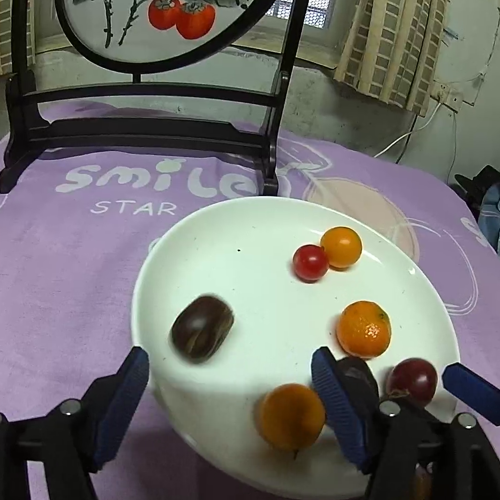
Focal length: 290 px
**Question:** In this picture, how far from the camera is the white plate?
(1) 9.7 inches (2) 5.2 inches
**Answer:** 1

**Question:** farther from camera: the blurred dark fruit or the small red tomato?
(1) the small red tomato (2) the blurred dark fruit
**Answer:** 1

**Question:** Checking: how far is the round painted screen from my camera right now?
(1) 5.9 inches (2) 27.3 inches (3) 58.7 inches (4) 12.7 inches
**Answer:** 4

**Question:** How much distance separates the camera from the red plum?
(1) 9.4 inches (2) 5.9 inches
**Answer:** 2

